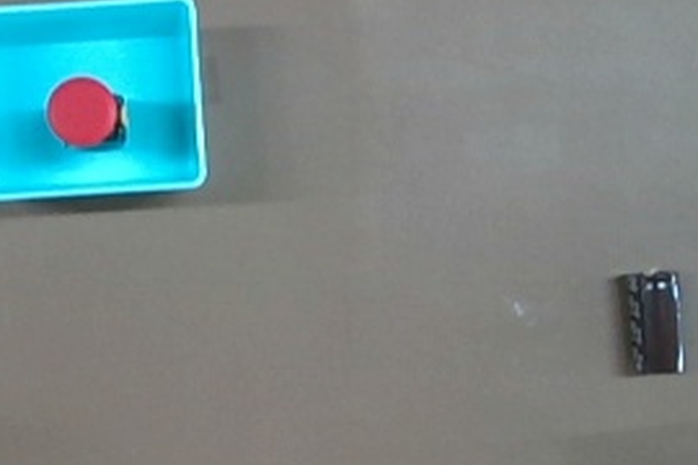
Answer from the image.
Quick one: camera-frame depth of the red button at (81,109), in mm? 547mm
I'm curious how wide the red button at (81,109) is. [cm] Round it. 4cm
